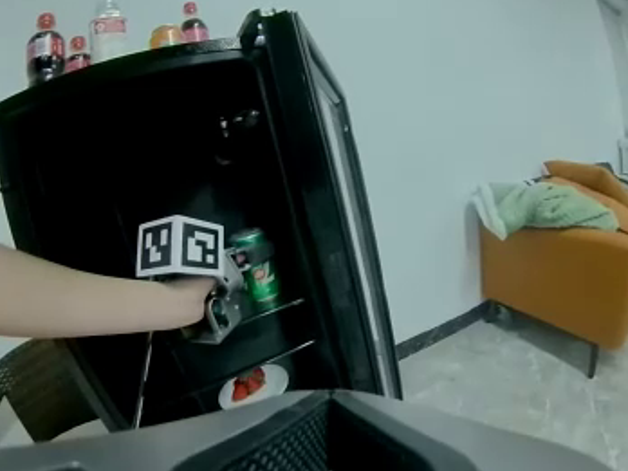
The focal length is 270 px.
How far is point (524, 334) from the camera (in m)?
1.100
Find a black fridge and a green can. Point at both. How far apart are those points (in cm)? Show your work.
Black fridge: at (233, 132), depth ≈ 34.5 cm
Green can: at (253, 255), depth ≈ 40.2 cm
Gap in the image plane ≈ 17.1 cm
Depth gap = 40.2 − 34.5 = 5.7 cm
Straight-line distance = √(gap in the image plane² + depth gap²) = √(17.1² + 5.7²) = 18.0 cm
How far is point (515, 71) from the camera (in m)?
1.093
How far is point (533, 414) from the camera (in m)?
0.743
